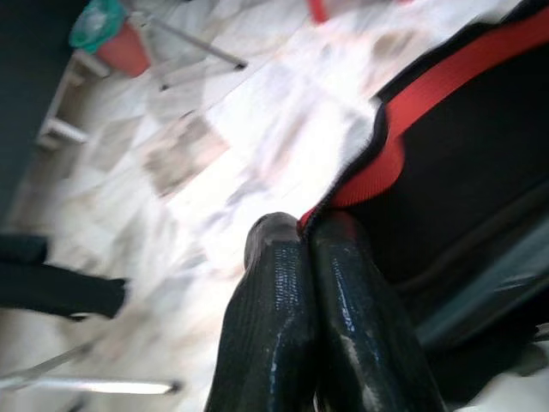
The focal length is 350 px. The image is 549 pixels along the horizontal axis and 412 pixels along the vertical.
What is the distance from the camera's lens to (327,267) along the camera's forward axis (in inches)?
2.52

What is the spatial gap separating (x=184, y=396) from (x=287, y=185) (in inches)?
24.01

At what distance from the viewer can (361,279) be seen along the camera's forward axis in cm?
6.0

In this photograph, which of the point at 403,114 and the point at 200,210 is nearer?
the point at 403,114

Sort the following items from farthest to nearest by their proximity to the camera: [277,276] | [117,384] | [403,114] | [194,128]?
1. [194,128]
2. [117,384]
3. [403,114]
4. [277,276]

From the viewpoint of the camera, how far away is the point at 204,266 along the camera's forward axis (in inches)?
39.31

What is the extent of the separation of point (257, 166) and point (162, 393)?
67.2 centimetres

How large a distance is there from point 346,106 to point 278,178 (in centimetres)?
27.5

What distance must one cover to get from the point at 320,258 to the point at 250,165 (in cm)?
99.1

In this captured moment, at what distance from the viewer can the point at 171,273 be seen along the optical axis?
3.445 ft

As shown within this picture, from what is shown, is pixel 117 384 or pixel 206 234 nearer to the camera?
pixel 117 384

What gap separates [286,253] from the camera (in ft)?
0.222

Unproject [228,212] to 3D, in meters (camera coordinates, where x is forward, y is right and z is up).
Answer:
(1.026, -0.137, -0.024)

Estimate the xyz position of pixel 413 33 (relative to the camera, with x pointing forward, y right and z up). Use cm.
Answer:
(93.2, 37.8, 46.5)

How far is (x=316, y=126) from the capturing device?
3.211ft

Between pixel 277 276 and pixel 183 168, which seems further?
pixel 183 168

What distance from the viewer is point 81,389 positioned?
32.54 inches

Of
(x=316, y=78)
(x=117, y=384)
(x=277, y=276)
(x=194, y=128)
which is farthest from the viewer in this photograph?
(x=194, y=128)

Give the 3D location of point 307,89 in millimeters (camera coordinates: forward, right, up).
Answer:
(1032, 98, 342)

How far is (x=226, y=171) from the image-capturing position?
108.4 centimetres

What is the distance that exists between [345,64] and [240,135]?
1.242 ft

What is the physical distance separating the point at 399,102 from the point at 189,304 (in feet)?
3.212

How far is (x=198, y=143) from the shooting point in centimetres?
119.1
